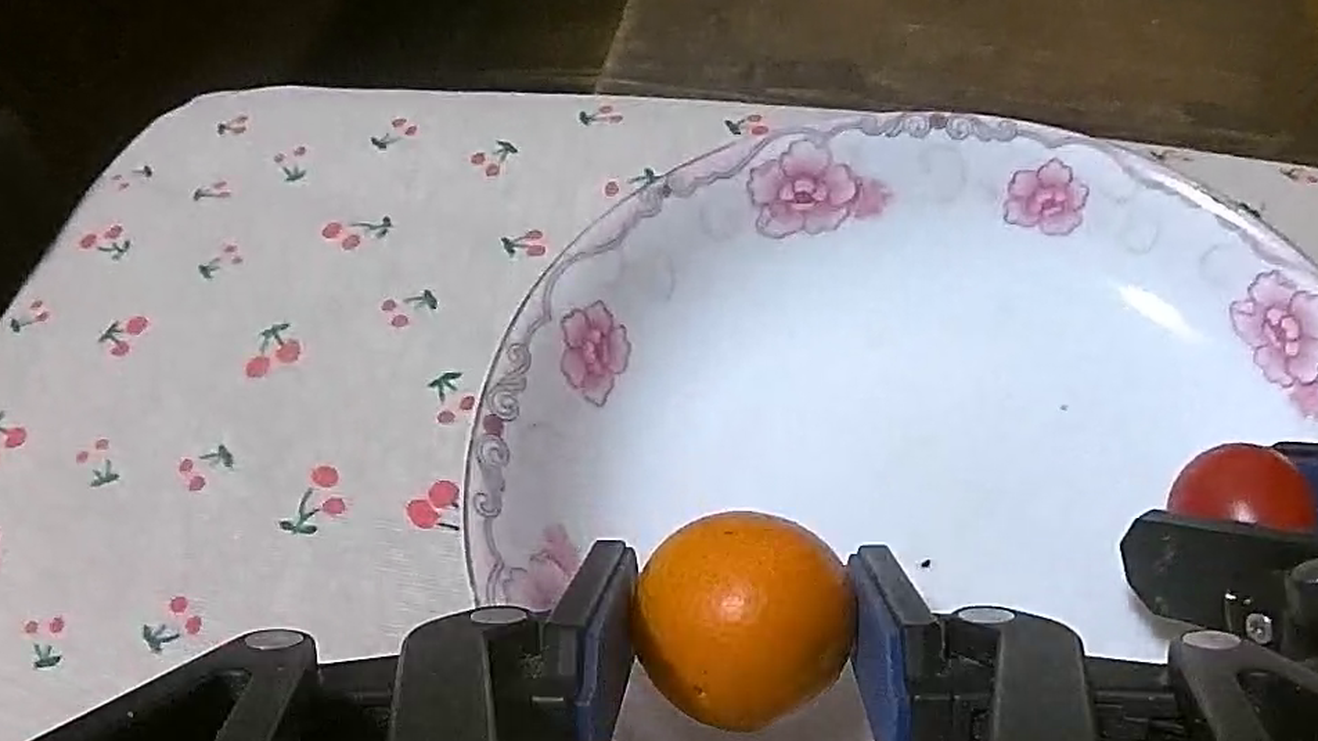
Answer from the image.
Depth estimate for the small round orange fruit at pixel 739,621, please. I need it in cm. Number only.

13.1

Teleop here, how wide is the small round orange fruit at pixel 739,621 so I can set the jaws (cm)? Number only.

3.0

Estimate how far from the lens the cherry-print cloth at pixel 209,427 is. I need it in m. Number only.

0.215

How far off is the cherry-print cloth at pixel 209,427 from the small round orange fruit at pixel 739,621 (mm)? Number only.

150

